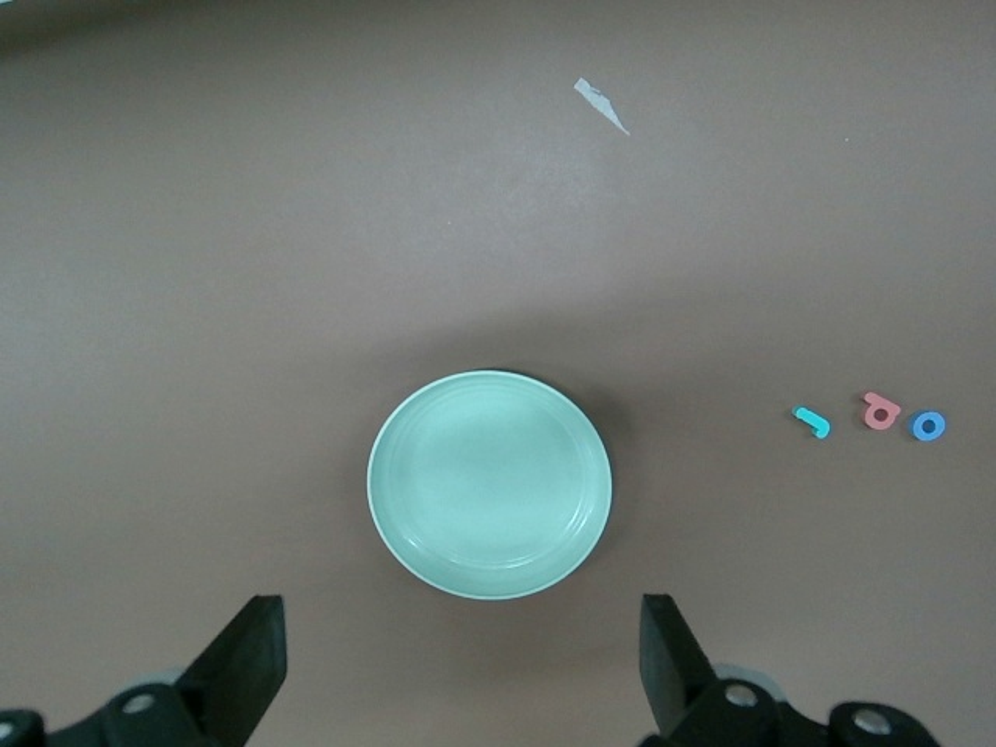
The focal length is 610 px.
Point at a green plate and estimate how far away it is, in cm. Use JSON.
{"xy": [489, 475], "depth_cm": 50.1}
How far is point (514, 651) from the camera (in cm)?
54.1
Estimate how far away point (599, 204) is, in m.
0.463
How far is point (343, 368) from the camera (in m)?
0.496
